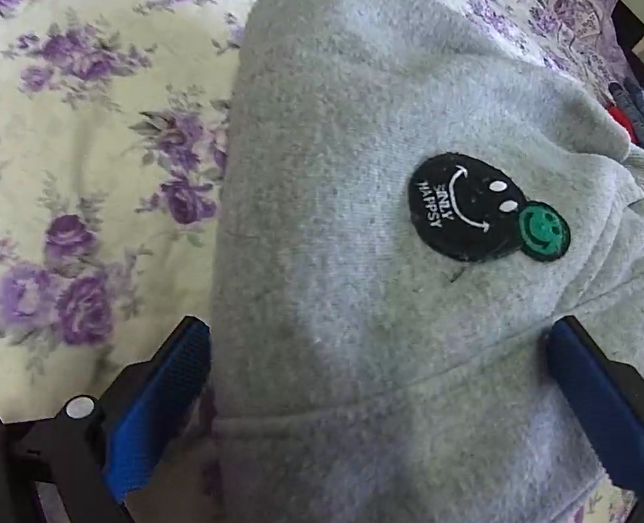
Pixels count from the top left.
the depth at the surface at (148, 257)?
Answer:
12.1 cm.
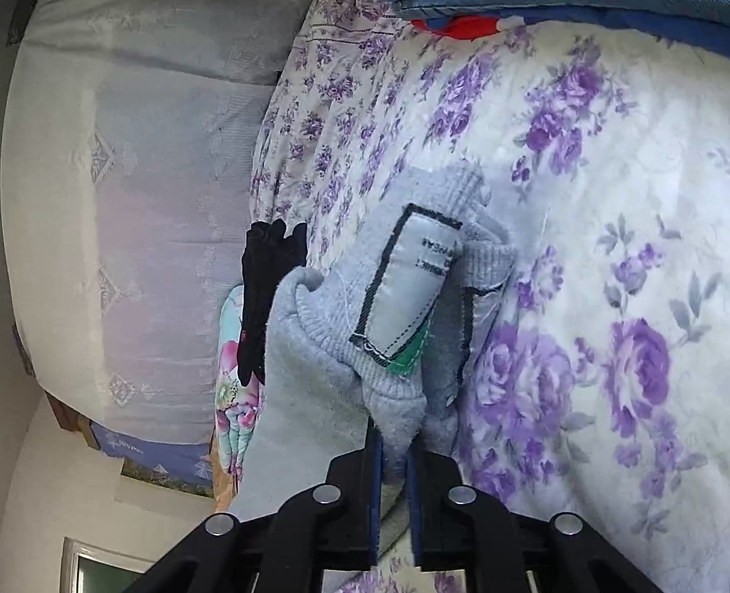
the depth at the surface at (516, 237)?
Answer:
10.7 cm.
